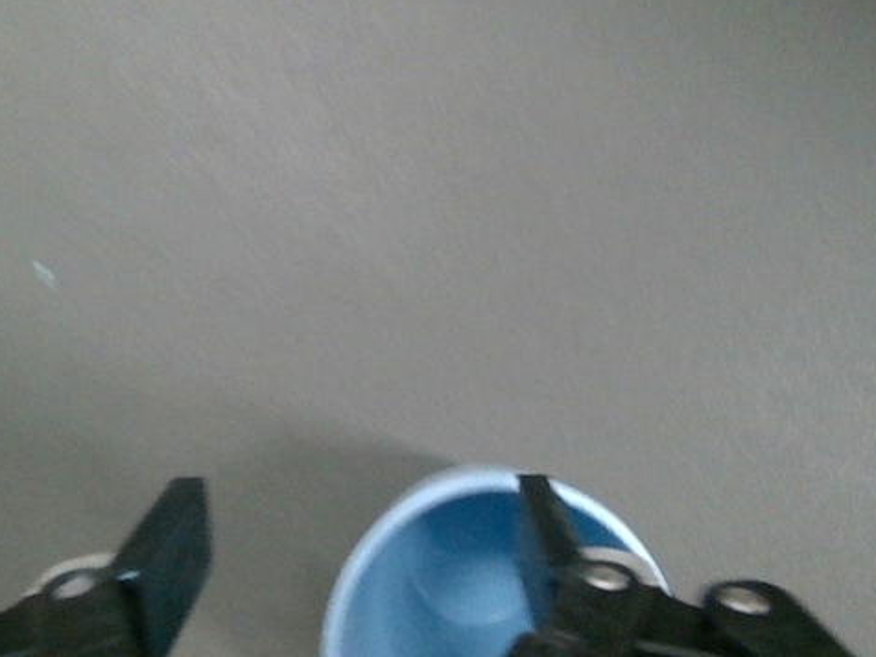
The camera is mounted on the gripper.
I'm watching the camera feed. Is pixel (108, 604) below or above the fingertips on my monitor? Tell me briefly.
In the shot, pixel (108, 604) is below the fingertips.
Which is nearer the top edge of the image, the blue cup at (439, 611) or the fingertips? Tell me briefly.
The fingertips are nearer the top of the image than the blue cup at (439, 611).
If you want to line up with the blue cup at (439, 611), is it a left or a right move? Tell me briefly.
From what I can see, right.
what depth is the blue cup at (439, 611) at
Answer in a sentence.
Its depth is about 24.0 centimeters.
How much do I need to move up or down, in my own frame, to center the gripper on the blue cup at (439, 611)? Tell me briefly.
A correction of 6.0 centimeters down.
